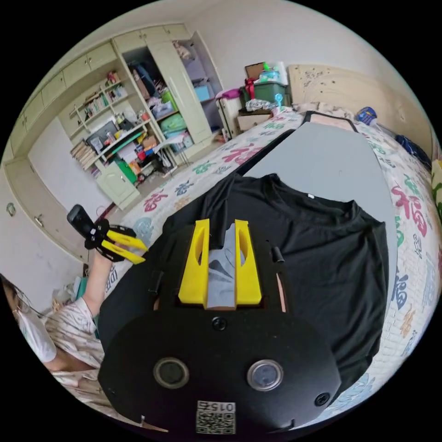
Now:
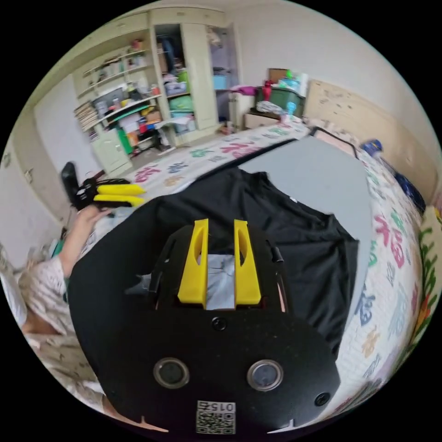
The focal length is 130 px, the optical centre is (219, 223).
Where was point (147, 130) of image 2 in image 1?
[146, 156]
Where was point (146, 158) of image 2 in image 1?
[151, 183]
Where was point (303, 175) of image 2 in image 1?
[312, 165]
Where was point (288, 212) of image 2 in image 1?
[309, 211]
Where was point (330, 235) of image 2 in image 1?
[356, 225]
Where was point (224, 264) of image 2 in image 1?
hidden
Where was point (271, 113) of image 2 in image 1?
[261, 109]
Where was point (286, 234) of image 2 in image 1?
[312, 235]
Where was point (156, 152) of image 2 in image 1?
[160, 175]
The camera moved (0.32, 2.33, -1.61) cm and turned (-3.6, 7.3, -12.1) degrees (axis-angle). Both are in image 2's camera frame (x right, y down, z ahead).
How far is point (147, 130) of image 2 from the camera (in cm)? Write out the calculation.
Match in image 1: (146, 156)
Lens distortion: too large to triangulate
Estimated depth ~ 185.0 cm
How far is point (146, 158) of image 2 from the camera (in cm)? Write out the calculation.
Match in image 1: (151, 183)
Lens distortion: too large to triangulate
Estimated depth ~ 200.9 cm
